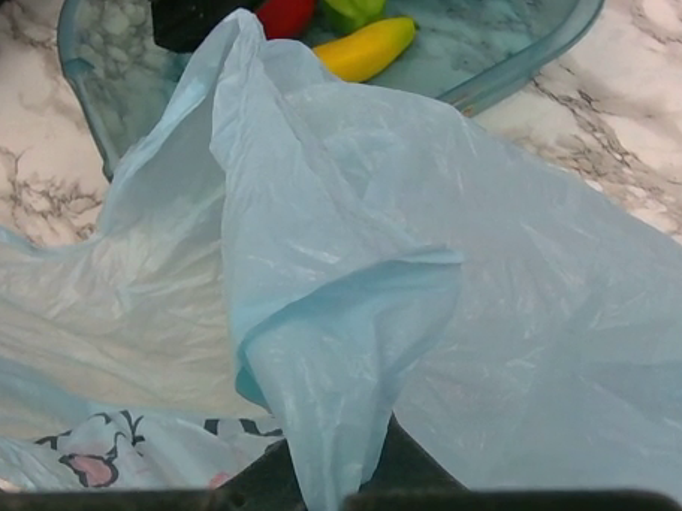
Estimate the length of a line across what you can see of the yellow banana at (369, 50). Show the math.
Physical span: about 3.3 cm
Edge pixels: (361, 29), (379, 72)
Span in the image = sqrt((379 - 361)^2 + (72 - 29)^2) = 47 px
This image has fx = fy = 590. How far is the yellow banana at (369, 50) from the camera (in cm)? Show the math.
Distance = focal length * physical span / span in the image = 590 * 3.3 / 47 = 41.4 cm
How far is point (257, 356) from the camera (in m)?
0.109
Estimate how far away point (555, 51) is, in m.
0.364
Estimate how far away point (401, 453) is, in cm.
9.3
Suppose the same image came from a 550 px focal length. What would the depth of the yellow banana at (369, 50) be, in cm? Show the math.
Distance = focal length * physical span / span in the image = 550 * 3.3 / 47 = 38.6 cm
